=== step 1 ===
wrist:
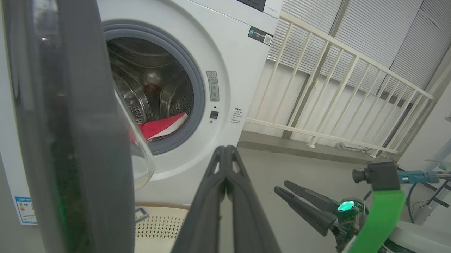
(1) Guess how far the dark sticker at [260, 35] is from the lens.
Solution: Approx. 43 cm.
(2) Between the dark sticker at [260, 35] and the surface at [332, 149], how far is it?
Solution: Approx. 182 cm.
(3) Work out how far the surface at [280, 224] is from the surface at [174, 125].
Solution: Approx. 66 cm.
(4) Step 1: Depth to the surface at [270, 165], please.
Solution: Approx. 127 cm.
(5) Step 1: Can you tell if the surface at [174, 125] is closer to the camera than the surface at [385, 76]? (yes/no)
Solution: Yes.
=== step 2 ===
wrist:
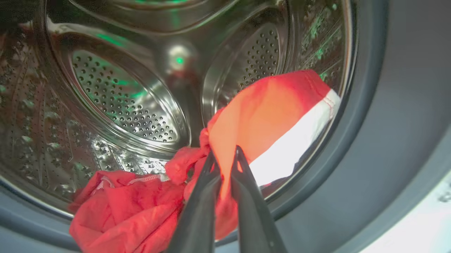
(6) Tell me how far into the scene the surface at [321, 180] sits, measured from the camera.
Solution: Approx. 14 cm.
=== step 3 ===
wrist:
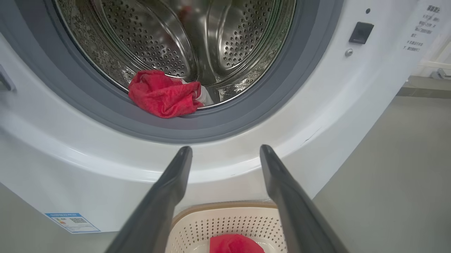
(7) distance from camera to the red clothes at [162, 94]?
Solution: Approx. 27 cm.
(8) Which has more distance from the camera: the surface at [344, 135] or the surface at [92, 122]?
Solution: The surface at [344, 135].
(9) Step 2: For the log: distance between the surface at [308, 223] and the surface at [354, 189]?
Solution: Approx. 5 cm.
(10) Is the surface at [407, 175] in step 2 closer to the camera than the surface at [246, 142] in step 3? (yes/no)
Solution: Yes.
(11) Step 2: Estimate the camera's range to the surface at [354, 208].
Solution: Approx. 11 cm.
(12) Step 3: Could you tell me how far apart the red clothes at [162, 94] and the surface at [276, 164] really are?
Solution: Approx. 23 cm.
